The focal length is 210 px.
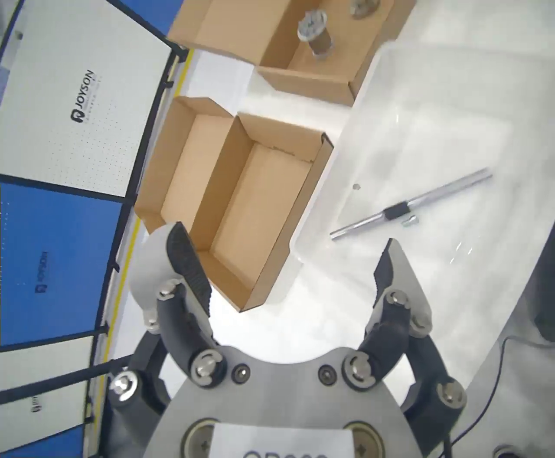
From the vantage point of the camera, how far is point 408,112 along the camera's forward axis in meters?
0.294

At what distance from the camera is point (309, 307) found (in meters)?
0.350

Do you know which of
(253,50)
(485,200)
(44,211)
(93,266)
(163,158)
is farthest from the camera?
(93,266)

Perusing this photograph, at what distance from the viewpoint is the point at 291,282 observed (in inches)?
14.62

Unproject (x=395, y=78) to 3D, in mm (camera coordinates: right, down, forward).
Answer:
(185, -228, 296)

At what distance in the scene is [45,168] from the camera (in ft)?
3.729

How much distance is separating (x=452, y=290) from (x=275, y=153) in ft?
1.176

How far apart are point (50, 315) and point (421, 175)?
6.892 ft

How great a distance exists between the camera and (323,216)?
0.336 m

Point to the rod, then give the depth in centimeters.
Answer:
[412, 204], 27.9 centimeters

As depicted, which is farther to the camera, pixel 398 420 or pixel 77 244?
pixel 77 244

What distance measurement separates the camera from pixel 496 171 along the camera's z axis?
0.230m

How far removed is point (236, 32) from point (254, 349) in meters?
0.648

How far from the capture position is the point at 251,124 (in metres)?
0.405

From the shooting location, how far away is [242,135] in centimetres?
44.6

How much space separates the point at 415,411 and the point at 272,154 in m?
0.423

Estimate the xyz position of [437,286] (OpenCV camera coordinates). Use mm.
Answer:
(211, 71, 254)

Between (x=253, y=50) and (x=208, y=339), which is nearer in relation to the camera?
(x=208, y=339)
